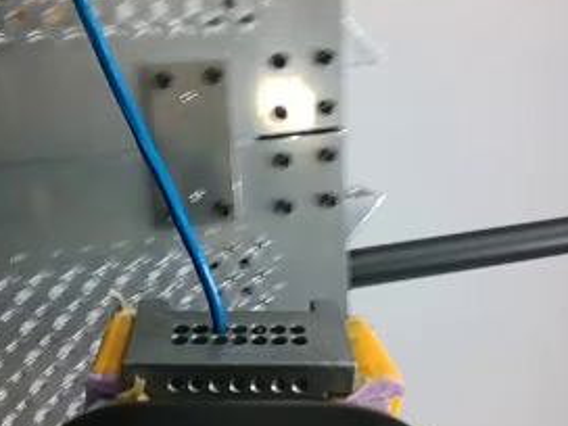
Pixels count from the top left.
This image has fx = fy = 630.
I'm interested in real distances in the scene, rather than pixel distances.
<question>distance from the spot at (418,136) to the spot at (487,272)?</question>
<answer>I'd say 0.13 metres.</answer>
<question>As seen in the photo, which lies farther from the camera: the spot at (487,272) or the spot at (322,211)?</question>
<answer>The spot at (487,272) is more distant.</answer>
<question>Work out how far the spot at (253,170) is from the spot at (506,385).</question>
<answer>They're about 0.29 metres apart.</answer>
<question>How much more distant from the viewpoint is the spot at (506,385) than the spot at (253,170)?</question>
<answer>Depth difference is 0.12 metres.</answer>
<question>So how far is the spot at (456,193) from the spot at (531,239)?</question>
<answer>Somewhere around 0.07 metres.</answer>
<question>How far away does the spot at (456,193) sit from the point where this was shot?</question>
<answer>I'd estimate 0.47 metres.</answer>
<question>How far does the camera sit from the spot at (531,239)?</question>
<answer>Approximately 0.49 metres.</answer>
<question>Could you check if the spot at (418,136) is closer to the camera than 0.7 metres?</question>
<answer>yep</answer>
